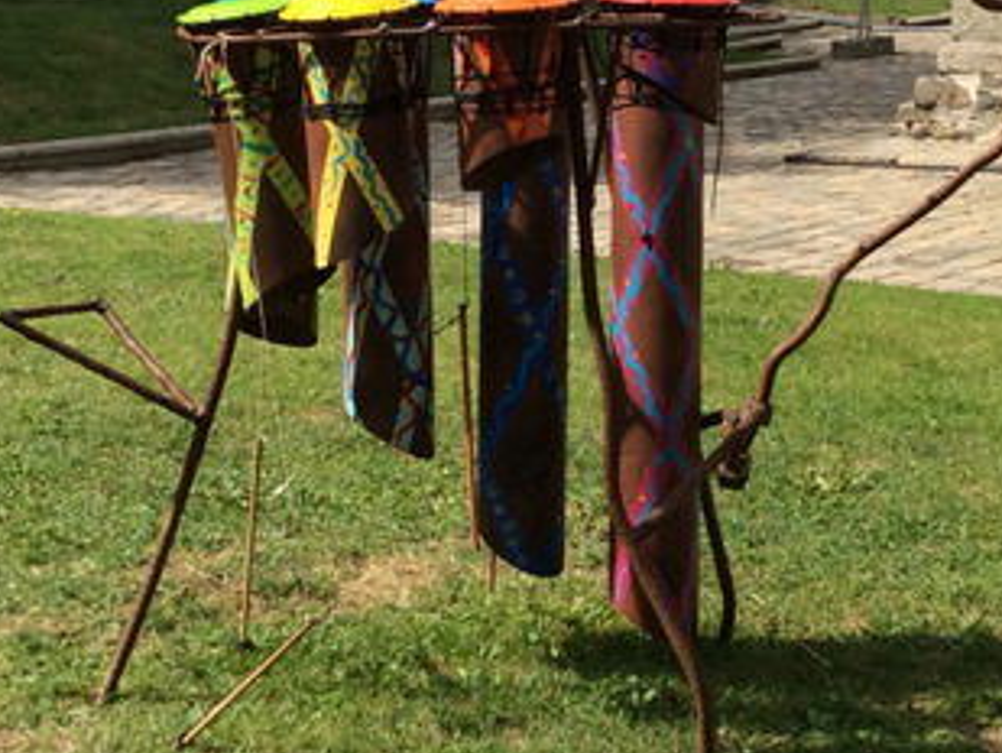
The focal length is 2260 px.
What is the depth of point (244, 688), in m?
4.48
